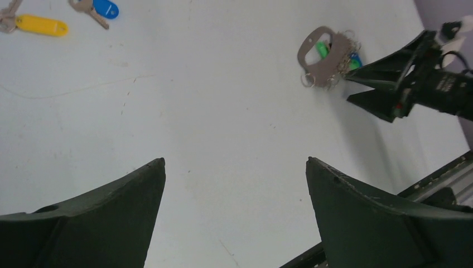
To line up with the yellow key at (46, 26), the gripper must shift left.
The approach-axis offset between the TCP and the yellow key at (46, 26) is 20 centimeters.
